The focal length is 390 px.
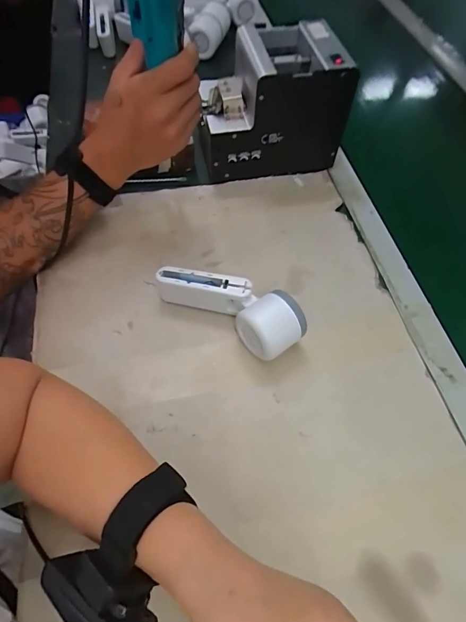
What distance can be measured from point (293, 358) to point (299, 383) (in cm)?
2.8

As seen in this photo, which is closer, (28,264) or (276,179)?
(28,264)

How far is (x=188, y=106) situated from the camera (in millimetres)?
404

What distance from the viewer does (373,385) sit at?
405mm

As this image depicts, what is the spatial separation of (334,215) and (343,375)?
22.3cm

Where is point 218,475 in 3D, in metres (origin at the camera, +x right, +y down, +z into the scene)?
(-0.013, 0.149, 0.349)

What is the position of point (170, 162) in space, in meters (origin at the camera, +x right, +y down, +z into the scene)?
(-0.085, -0.201, 0.524)

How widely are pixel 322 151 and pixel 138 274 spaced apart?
0.986ft

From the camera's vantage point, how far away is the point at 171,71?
371mm

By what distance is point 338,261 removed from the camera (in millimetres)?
475

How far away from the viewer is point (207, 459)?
1.166ft

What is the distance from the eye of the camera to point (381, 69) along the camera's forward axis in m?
1.26

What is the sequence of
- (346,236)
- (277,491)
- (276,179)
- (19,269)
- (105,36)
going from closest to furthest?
(277,491), (19,269), (346,236), (276,179), (105,36)

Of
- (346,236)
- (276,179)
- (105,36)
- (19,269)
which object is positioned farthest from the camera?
(105,36)

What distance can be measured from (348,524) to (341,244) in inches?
12.29

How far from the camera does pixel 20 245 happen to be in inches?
16.29

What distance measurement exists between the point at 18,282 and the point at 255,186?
326mm

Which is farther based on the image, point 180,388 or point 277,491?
point 180,388

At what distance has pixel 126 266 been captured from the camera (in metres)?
0.46

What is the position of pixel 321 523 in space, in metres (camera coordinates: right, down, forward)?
(0.075, 0.180, 0.327)

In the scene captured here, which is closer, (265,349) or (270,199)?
(265,349)

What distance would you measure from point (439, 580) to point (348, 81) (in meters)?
0.51

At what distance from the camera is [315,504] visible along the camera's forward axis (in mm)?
337
